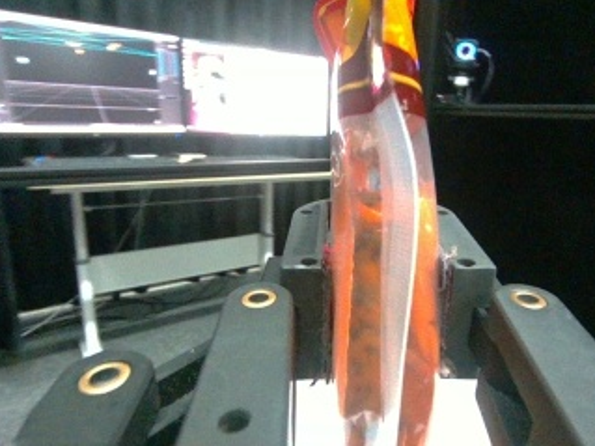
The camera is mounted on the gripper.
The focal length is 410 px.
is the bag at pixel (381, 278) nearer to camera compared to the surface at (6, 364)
yes
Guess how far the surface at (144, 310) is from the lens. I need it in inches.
76.9 in
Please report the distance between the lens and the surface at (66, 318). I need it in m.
1.868 m
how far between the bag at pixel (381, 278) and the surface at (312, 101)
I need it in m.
1.821 m
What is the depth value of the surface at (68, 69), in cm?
136.2 cm
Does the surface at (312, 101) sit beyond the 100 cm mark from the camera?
yes
